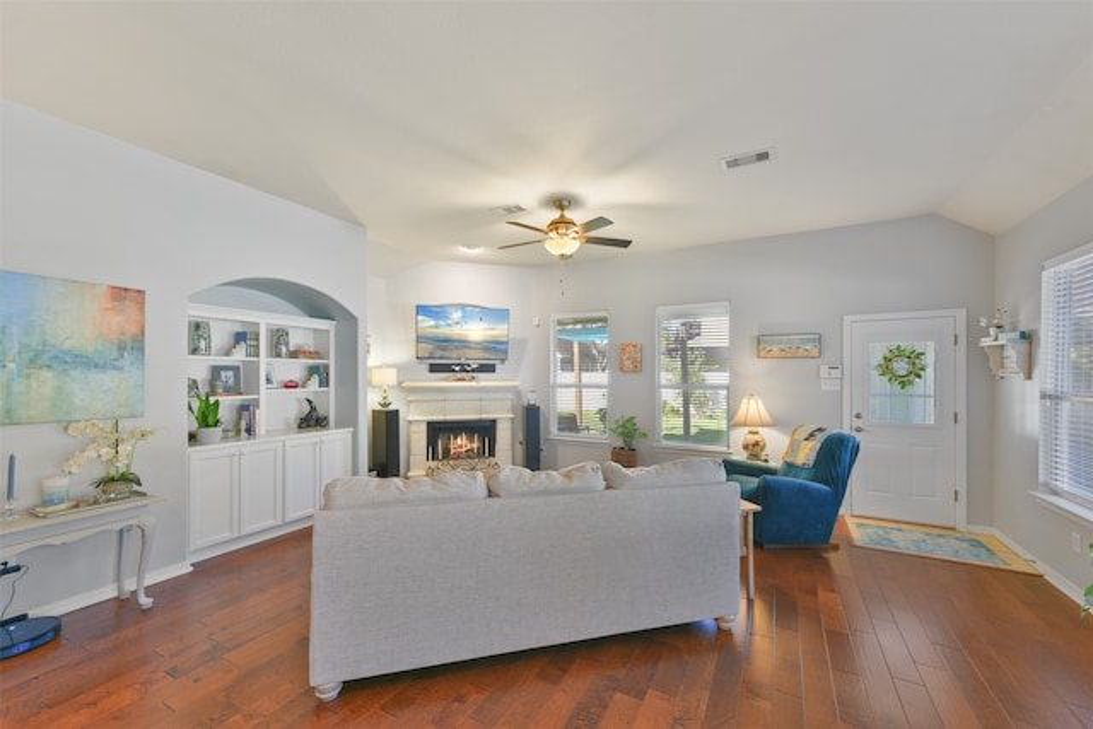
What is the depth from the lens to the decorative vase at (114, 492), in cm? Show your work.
Edge pixels: (98, 492), (135, 489)
True span across the line of sight ≈ 22.3 cm
Apparent span = sqrt((135 - 98)^2 + (492 - 489)^2) = 37 px
Focal length ≈ 470 px
Distance = focal length * true span / apparent span = 470 * 22.3 / 37 = 283.3 cm
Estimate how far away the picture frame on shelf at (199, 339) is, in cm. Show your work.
Edge pixels: (200, 319), (199, 355)
True span across the line of sight ≈ 27.8 cm
Apparent span = sqrt((200 - 199)^2 + (355 - 319)^2) = 36 px
Distance = focal length * true span / apparent span = 470 * 27.8 / 36 = 362.9 cm
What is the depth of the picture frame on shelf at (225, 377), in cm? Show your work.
Edge pixels: (209, 379), (241, 379)
True span across the line of sight ≈ 27.8 cm
Apparent span = 241 - 209 = 32 px
Distance = focal length * true span / apparent span = 470 * 27.8 / 32 = 408.3 cm
